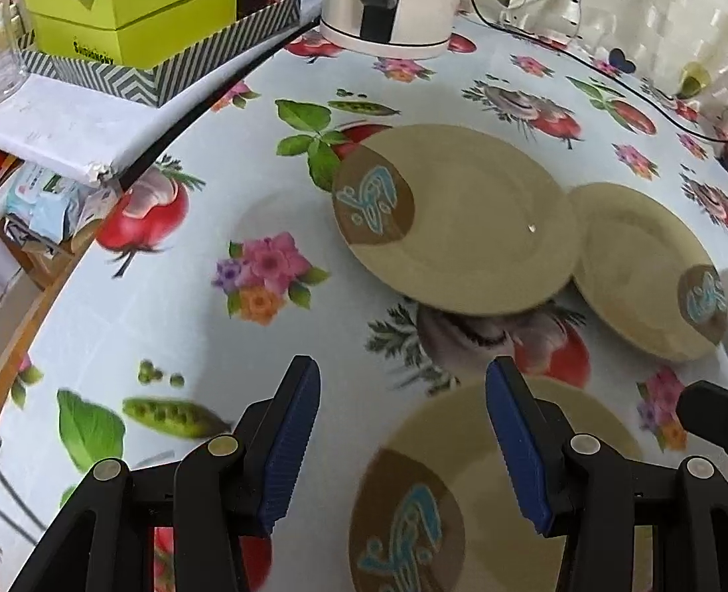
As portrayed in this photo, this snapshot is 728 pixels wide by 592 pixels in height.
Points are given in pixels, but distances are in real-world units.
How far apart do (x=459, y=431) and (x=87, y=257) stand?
218mm

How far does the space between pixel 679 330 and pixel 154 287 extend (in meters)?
0.312

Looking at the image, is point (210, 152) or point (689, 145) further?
point (689, 145)

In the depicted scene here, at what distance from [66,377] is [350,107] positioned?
268 mm

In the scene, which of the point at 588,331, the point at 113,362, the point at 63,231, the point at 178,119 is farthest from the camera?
the point at 63,231

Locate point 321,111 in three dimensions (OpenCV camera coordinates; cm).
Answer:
(-3.4, -13.9, 28.5)

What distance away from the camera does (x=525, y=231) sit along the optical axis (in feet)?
0.757

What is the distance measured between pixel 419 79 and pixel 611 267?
0.234 m

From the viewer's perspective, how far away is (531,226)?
232 millimetres

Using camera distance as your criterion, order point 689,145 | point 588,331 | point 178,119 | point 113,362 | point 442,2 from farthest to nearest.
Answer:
point 689,145, point 442,2, point 178,119, point 588,331, point 113,362

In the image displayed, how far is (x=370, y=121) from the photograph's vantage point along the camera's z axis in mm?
286

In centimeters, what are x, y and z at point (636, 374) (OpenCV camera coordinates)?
(15.7, 5.0, 19.8)

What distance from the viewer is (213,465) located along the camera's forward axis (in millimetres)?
74

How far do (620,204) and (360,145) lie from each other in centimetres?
19.5

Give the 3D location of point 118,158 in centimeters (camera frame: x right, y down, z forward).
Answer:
(-18.3, -9.5, 24.9)

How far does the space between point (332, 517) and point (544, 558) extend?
0.096 meters

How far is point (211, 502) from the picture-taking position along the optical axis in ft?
0.212

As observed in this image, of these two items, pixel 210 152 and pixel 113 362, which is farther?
pixel 210 152

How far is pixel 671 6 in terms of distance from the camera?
0.319 metres

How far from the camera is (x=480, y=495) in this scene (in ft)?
0.518

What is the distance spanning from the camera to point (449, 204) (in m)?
0.238

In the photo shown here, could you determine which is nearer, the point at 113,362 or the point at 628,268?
the point at 113,362

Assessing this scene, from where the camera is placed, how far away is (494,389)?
0.112 meters
